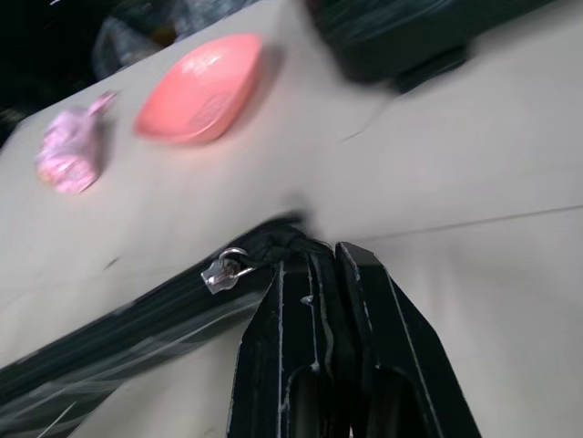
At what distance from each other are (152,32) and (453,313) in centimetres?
94.0

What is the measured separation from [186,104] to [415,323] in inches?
15.51

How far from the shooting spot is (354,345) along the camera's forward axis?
6.2cm

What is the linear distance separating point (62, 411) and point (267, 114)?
280 millimetres

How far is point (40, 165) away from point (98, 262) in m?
0.154

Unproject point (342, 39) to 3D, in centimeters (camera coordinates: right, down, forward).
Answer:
(4.0, -12.8, 25.5)

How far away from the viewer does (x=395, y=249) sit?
216mm

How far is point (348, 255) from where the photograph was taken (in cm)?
8.2

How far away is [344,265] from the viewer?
7.9 centimetres

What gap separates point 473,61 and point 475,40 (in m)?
0.021

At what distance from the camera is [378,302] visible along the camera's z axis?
0.067 metres

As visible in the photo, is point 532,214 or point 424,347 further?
point 532,214

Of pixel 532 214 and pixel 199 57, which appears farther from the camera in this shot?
pixel 199 57

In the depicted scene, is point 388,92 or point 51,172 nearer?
point 388,92

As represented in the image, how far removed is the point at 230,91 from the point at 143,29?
2.103 ft

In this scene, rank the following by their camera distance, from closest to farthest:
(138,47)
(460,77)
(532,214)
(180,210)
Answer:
(532,214)
(460,77)
(180,210)
(138,47)

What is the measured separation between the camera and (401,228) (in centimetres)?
22.1

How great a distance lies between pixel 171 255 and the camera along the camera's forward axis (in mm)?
308

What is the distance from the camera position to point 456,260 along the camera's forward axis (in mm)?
196

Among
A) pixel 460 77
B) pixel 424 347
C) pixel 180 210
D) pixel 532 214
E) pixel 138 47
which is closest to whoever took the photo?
pixel 424 347

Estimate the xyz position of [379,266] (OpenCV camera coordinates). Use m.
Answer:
(0.020, 0.010, 0.076)

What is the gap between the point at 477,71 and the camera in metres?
0.259

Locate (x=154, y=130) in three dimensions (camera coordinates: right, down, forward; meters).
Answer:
(-0.141, -0.094, 0.384)
